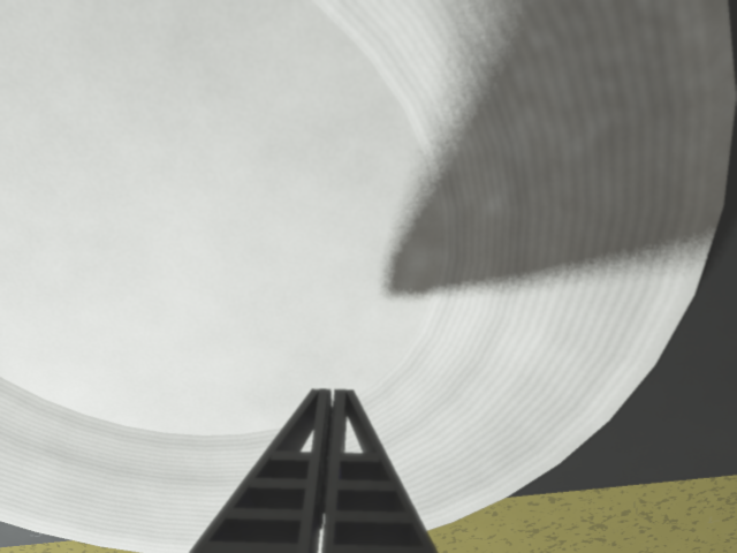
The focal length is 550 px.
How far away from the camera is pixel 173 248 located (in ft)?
0.399

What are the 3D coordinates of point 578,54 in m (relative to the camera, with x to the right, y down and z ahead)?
(0.033, -0.035, 0.086)

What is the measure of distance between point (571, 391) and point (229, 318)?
0.084m

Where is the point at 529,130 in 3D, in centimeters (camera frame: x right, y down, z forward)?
(2.8, -2.6, 9.6)

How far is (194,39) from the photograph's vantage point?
95mm

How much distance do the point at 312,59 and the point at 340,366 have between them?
78 mm

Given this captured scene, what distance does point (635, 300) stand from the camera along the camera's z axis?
112 millimetres

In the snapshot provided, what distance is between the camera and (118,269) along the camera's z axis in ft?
0.413

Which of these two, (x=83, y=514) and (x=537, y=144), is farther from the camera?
(x=83, y=514)

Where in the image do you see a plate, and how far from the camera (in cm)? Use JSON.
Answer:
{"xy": [337, 239], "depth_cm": 11.9}

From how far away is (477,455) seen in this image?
14.8 centimetres

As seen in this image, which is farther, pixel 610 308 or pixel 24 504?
pixel 24 504

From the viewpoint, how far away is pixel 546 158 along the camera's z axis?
98 mm

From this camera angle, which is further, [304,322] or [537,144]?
[304,322]

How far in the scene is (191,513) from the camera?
6.82 inches

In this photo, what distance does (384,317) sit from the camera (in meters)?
0.132

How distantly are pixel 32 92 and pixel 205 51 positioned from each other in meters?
0.034

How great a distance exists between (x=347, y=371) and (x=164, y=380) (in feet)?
0.165
